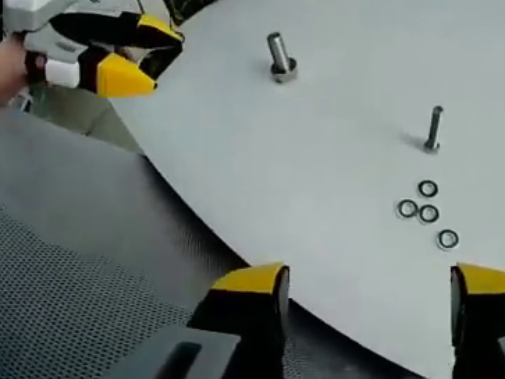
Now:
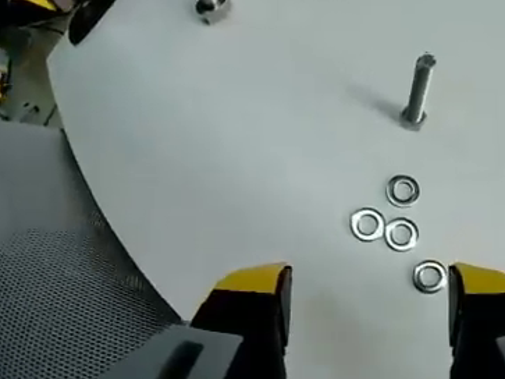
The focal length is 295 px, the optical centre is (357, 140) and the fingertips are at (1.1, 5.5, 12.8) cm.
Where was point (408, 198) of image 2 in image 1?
[431, 194]
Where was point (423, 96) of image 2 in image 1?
[437, 133]
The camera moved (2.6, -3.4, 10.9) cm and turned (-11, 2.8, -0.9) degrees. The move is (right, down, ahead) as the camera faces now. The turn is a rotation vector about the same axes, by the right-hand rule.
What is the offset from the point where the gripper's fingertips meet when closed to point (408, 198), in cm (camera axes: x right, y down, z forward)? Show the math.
Same point in image 1: (431, 194)
Lens distortion: small
Corrected for the turn = (431, 194) rotated by (11, -2.8, 0.9) degrees = (414, 138)
Parallax in y = 138 − 198 = -60 px
Pixels from centre = 138 − 140 = -2 px
Depth = (focal length × move down − pixels from centre × move ahead) / parallax = (295 × (-3.4) − (-2) × 10.9) / (-60) = (-1003 − (-21.8)) / (-60) = -981.2 / (-60) = 16.4 cm
Right of the camera = (x − centre x) × depth / focal length = (408 − 357) × 16.4 / 295 = 2.8 cm
Down from the camera = (y − centre y) × depth / focal length = (198 − 140) × 16.4 / 295 = 3.2 cm
From the fingertips = (right, down, depth) − fingertips = (2.8, 3.2, 16.4) − (1.1, 5.5, 12.8) = (1.7, -2.3, 3.6) cm
Between the fingers? no
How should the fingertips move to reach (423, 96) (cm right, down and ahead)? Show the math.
Same point in image 1: (437, 133)
Lens distortion: too large to triangulate
Estimated depth ≈ 15.7 cm
Right of the camera = (x − centre x) × depth / focal length = (423 − 357) × 15.7 / 295 = 3.5 cm
Down from the camera = (y − centre y) × depth / focal length = (96 − 140) × 15.7 / 295 = -2.3 cm
From the fingertips = (right, down, depth) − fingertips = (3.5, -2.3, 15.7) − (1.1, 5.5, 12.8) = (2.4, -7.8, 2.9) cm
Between the fingers? no
